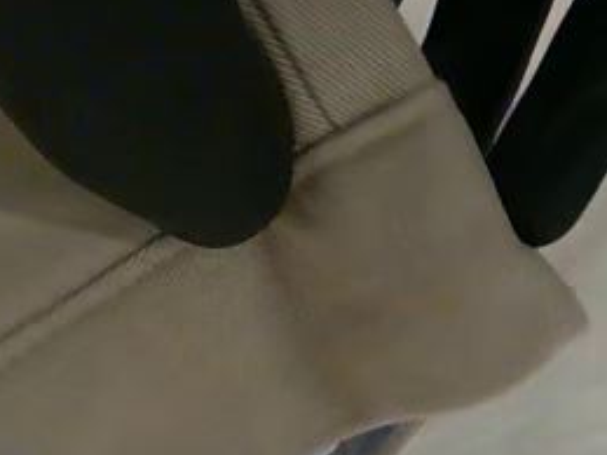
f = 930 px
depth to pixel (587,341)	51.4 centimeters
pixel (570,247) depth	53.6 centimeters
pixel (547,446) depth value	50.2 centimeters
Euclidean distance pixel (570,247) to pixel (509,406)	10.1 centimeters
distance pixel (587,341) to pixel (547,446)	6.5 centimeters
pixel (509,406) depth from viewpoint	51.8 centimeters
